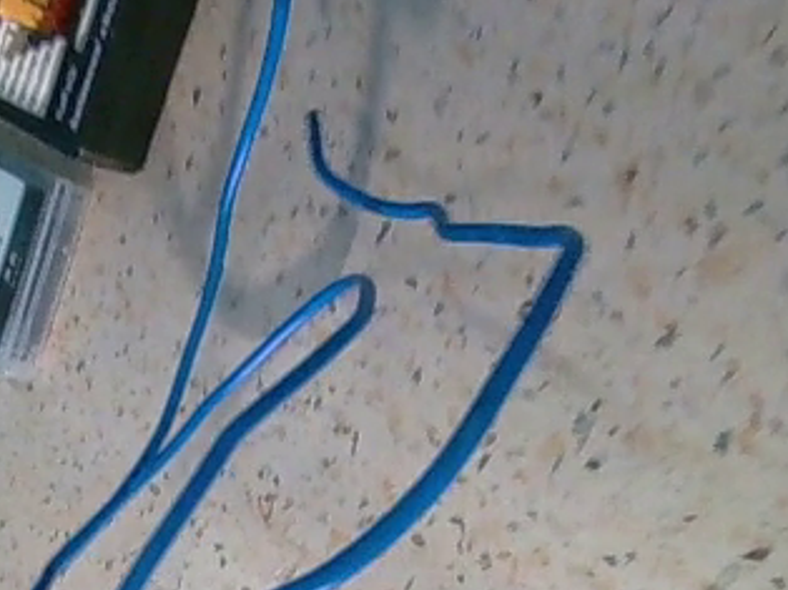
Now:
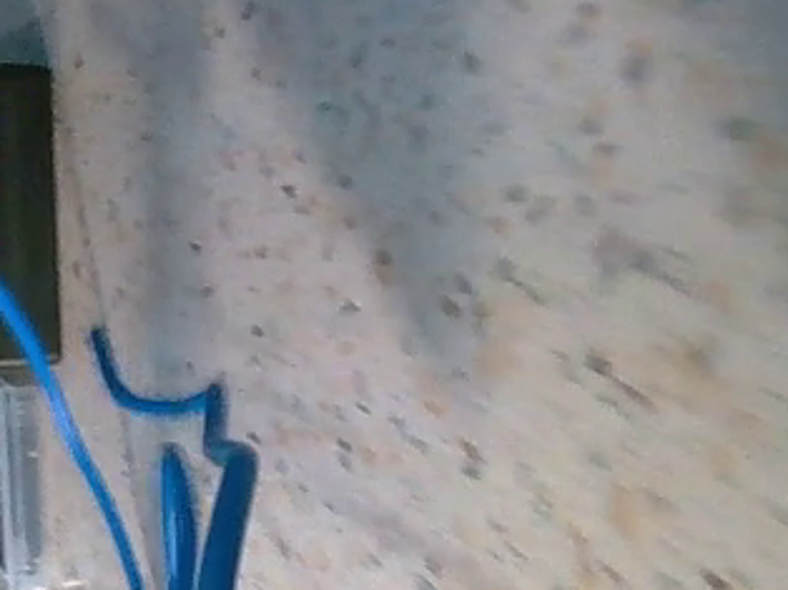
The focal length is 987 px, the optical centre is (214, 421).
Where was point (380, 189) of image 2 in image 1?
[645, 123]
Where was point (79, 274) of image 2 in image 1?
[198, 101]
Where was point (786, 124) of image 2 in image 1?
out of view
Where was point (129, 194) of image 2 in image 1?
[309, 48]
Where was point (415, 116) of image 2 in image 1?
[706, 80]
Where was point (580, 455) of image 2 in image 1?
[780, 345]
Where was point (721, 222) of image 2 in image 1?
out of view
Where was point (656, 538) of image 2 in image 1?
out of view
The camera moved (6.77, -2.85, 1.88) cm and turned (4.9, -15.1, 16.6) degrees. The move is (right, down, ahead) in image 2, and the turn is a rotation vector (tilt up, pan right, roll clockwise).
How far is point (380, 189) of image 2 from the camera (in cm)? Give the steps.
In image 1: (645, 123)
Lens distortion: small
With the camera's turn undone = (645, 123) rotated by (-4.9, 15.1, -16.6) degrees = (868, 11)
Parallax in x = 868 - 380 = 488 px
Pixels from centre = 868 - 214 = 654 px
Depth = (focal length · move right - pixels from centre · move ahead) / parallax = (987 · 6.77 - 654 · 1.88) / 488 = (6681.99 - 1229.52) / 488 = 5452.47 / 488 = 11.2 cm
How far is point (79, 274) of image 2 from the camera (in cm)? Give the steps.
In image 1: (198, 101)
Lens distortion: small
With the camera's turn undone = (198, 101) rotated by (-4.9, 15.1, -16.6) degrees = (377, 166)
Parallax in x = 377 - 79 = 298 px
Pixels from centre = 377 - 214 = 163 px
Depth = (focal length · move right - pixels from centre · move ahead) / parallax = (987 · 6.77 - 163 · 1.88) / 298 = (6681.99 - 306.44) / 298 = 6375.55 / 298 = 21.4 cm
